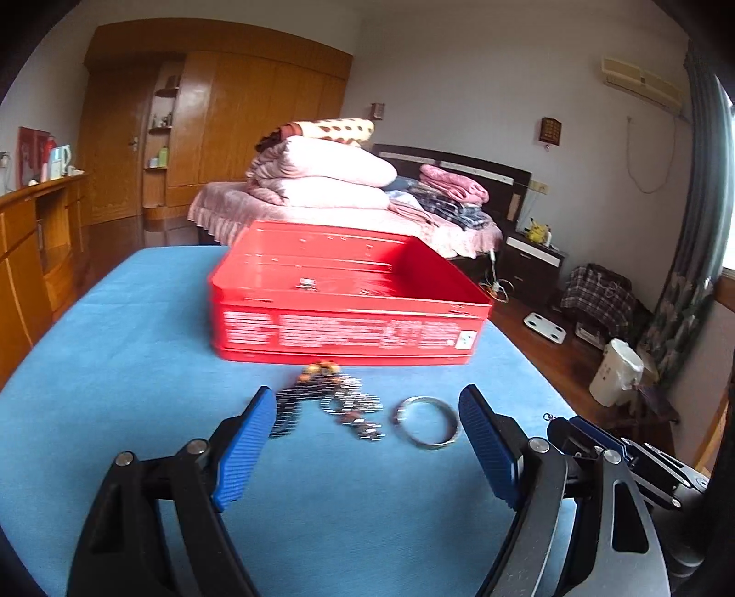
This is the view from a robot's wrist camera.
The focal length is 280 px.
1. Who's closer to the camera, the spot at x=503, y=230 or the spot at x=357, y=120?
the spot at x=357, y=120
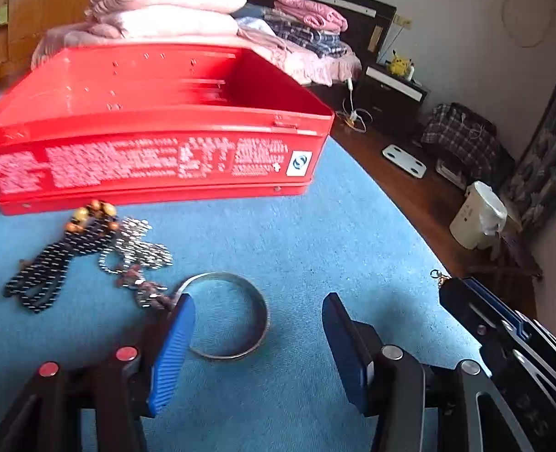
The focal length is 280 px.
2. Who's closer to the camera, the spot at x=105, y=11 or the spot at x=309, y=349?
the spot at x=309, y=349
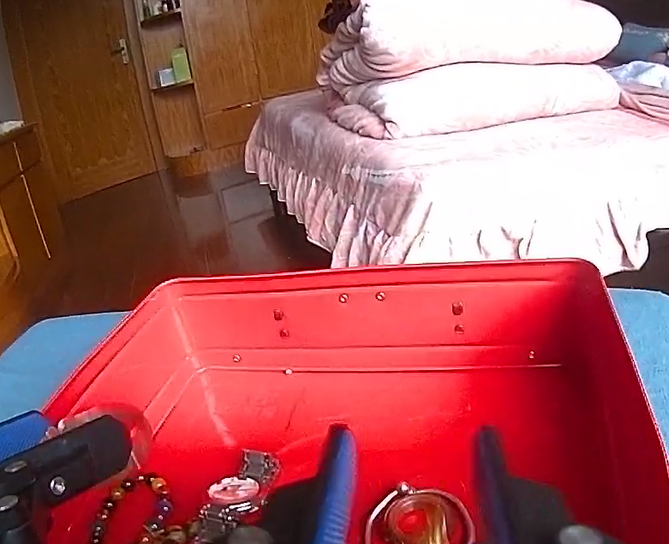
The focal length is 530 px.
3. Who's closer to the camera, the spot at x=606, y=354 or the spot at x=291, y=18?
the spot at x=606, y=354
